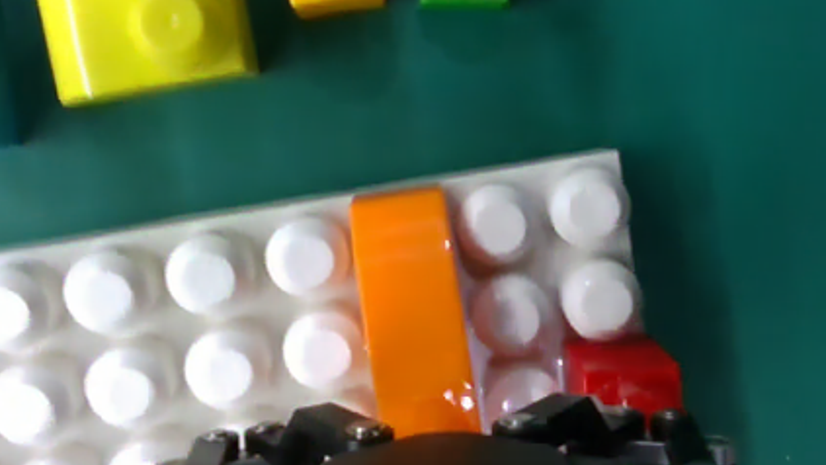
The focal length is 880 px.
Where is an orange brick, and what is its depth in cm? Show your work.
Location: (399, 221)
Opposite edges: (365, 322), (462, 307)
Size in the image = √((462 - 365)² + (322 - 307)²) = 98 px
Actual size ≈ 3.1 cm
Depth = focal length × actual size / size in the image = 880 × 3.1 / 98 = 27.8 cm
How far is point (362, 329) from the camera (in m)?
0.294
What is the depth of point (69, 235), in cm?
32.1
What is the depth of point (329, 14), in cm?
31.3
